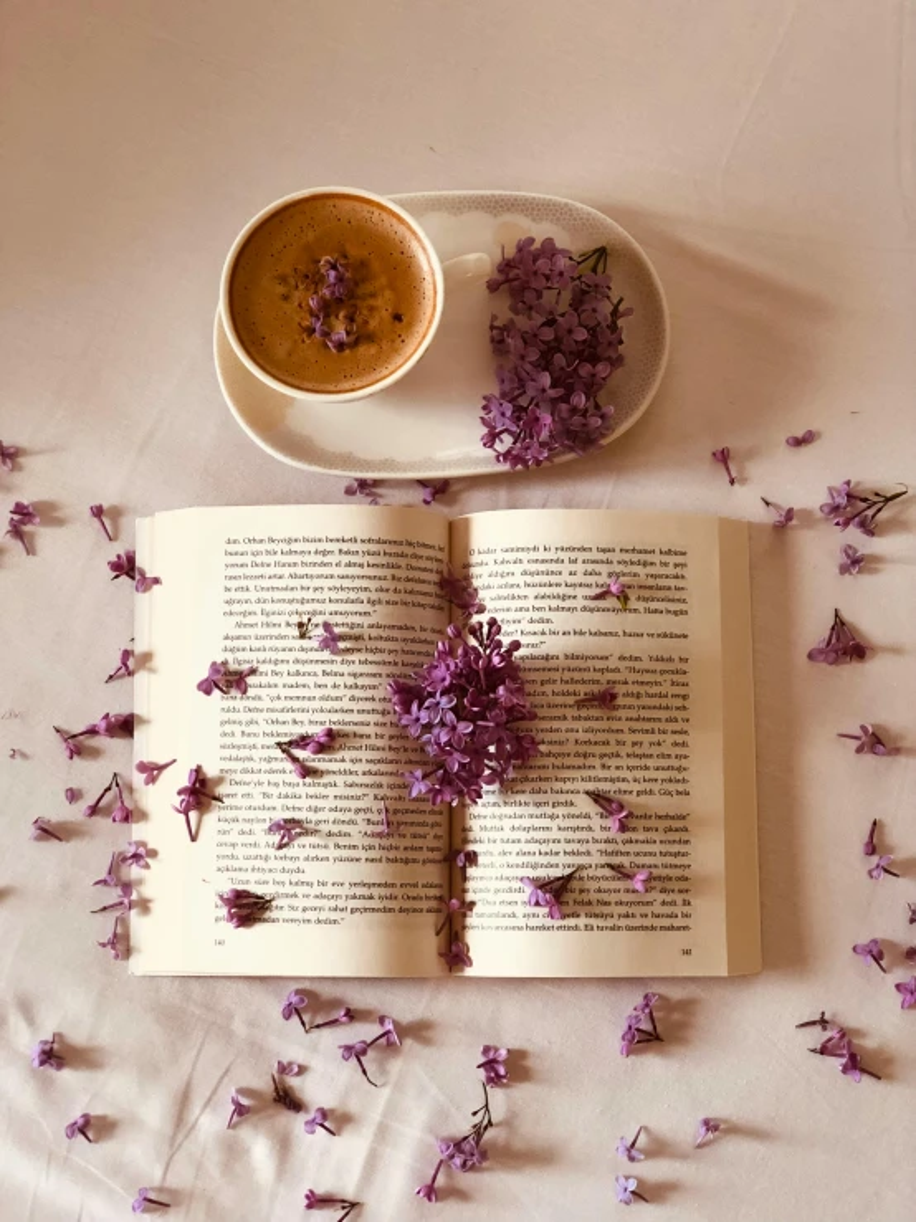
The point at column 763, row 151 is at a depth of 76.3 cm.
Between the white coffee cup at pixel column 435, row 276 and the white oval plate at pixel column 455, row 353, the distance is 4.6 cm.
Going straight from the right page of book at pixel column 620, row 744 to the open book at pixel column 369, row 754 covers 10.7 cm.
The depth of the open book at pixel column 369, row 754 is 72.2 cm.
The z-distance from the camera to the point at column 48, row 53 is 76.5 cm.
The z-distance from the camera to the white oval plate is 74.7 cm.
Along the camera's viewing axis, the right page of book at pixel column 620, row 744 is 72.7 cm out.
